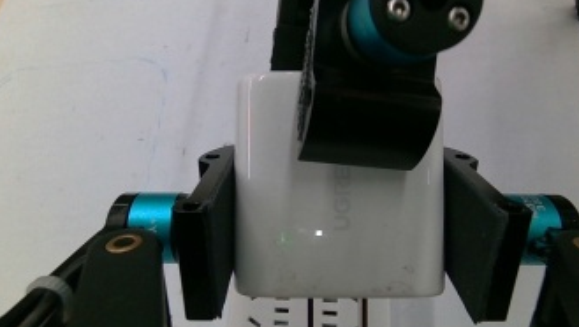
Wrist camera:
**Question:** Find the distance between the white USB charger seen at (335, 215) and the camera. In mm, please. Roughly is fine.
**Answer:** 80 mm

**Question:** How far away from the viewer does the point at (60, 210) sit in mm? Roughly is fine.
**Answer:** 287 mm

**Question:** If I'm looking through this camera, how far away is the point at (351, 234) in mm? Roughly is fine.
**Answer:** 80 mm

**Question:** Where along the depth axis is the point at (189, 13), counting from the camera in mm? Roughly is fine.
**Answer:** 337 mm

